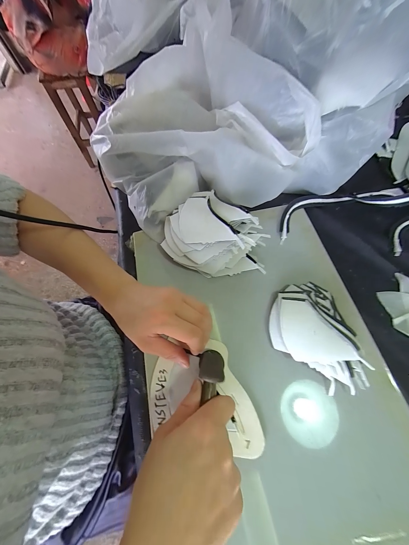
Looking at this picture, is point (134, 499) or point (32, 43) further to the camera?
point (32, 43)

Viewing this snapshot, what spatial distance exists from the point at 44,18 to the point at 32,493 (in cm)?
140.9

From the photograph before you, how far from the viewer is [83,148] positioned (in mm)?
1273

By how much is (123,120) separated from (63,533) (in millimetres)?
555

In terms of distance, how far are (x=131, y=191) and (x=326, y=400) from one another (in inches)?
14.82

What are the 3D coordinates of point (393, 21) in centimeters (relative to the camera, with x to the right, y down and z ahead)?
(18.9, -25.1, 20.1)

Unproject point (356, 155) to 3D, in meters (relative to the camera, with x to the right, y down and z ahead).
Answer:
(0.220, -0.168, 0.290)

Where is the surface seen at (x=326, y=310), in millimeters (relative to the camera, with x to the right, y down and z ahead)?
(155, 48, 256)

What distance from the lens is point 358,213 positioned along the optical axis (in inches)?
14.47

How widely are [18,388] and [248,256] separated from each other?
26.9cm

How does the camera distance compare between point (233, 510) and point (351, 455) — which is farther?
point (351, 455)

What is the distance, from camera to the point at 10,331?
0.469ft

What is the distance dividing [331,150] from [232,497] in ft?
1.332

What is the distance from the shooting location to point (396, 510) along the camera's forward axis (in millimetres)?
192

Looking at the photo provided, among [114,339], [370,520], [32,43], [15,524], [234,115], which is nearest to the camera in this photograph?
[15,524]

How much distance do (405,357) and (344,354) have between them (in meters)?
0.119

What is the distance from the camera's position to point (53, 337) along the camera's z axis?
17.1 cm

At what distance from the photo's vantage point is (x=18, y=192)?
0.241 meters

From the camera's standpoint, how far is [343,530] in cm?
18.9

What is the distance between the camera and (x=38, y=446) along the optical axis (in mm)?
146

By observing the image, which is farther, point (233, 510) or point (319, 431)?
point (319, 431)

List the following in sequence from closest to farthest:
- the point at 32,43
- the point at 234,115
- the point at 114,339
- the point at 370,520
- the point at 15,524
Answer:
the point at 15,524
the point at 370,520
the point at 234,115
the point at 114,339
the point at 32,43

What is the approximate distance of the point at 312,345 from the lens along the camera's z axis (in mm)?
235
